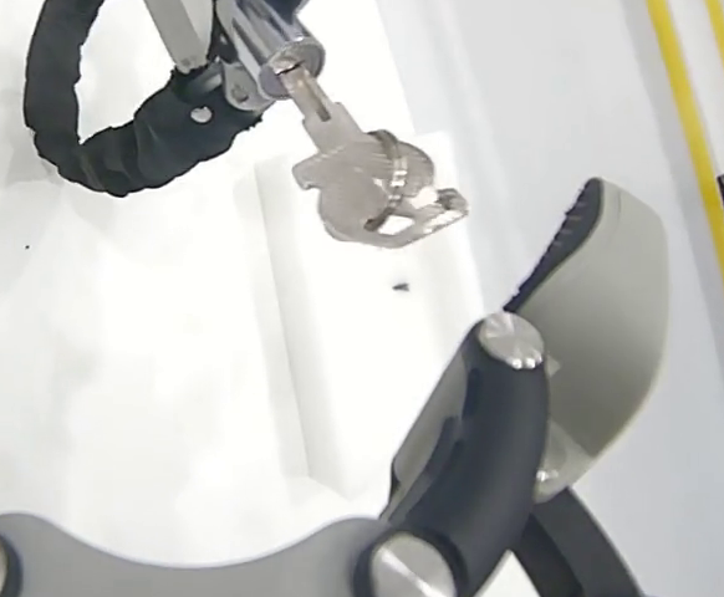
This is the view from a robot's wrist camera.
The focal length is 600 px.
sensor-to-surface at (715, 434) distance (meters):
2.07
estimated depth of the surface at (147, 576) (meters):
0.06
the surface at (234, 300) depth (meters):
0.46
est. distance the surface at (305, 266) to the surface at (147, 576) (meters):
0.39
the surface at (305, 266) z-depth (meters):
0.45
